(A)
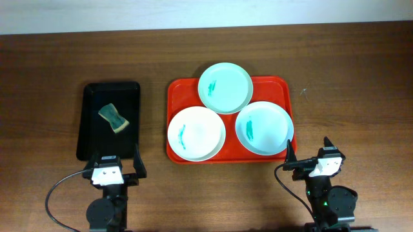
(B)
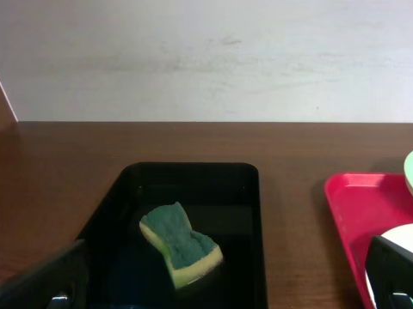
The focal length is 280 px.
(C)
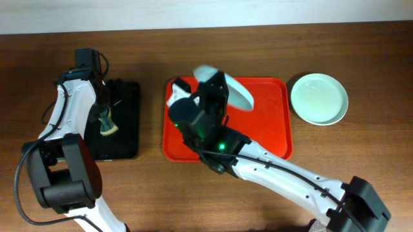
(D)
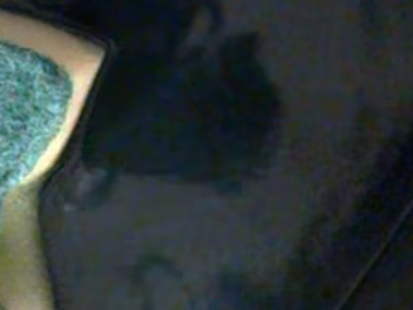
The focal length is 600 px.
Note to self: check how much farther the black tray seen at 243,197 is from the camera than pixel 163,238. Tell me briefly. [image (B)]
Around 9.1 centimetres, I think.

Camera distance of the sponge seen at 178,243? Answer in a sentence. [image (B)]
The depth is 28.6 centimetres.

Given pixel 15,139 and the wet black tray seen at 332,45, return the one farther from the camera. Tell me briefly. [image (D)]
The wet black tray seen at 332,45, I'd say.

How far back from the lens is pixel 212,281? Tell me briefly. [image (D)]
Roughly 17.7 centimetres from the viewpoint.

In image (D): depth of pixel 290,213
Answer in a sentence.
It's roughly 17.3 centimetres from the lens.

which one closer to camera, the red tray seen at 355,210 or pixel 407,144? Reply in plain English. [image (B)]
The red tray seen at 355,210, by the look of it.

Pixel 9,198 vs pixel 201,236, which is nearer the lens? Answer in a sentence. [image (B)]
That's pixel 201,236.

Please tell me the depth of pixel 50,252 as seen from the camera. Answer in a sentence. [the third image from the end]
I'd say 32.9 centimetres.

